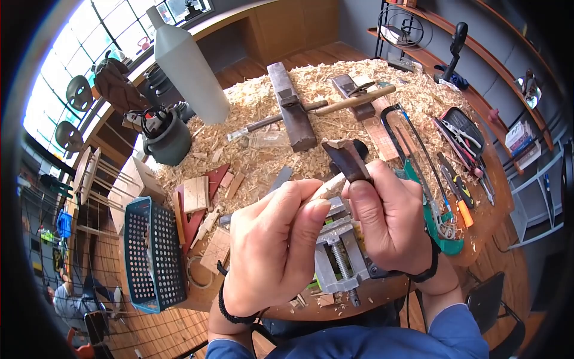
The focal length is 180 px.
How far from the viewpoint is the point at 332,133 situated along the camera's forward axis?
0.455 m

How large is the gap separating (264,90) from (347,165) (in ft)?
1.732

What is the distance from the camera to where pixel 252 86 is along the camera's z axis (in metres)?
0.572

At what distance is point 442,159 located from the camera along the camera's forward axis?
1.381ft

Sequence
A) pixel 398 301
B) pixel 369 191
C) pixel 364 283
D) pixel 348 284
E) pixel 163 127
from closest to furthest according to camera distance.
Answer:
pixel 369 191 < pixel 348 284 < pixel 364 283 < pixel 163 127 < pixel 398 301

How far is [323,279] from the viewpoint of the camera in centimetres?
27.4

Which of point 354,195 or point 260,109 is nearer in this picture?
point 354,195

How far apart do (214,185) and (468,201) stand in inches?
28.66

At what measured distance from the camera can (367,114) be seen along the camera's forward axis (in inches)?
17.48

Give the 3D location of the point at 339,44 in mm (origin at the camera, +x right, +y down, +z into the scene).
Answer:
(598, -1964, 1952)

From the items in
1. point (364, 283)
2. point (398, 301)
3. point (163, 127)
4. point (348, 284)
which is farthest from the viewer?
point (398, 301)

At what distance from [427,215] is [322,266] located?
290 millimetres

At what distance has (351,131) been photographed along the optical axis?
44.9 cm

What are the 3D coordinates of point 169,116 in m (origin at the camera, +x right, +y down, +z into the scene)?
(-0.358, -0.192, 0.395)

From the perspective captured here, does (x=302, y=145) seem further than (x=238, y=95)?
No

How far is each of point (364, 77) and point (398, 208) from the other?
2.015ft

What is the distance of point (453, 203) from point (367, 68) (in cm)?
56.3

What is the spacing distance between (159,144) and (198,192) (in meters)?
0.176

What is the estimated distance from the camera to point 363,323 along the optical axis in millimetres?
322

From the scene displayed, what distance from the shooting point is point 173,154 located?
1.426 ft

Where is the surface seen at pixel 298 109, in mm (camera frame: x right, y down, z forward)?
(3, -192, 440)

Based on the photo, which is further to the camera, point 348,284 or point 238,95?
point 238,95

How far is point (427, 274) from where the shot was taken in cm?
16.3
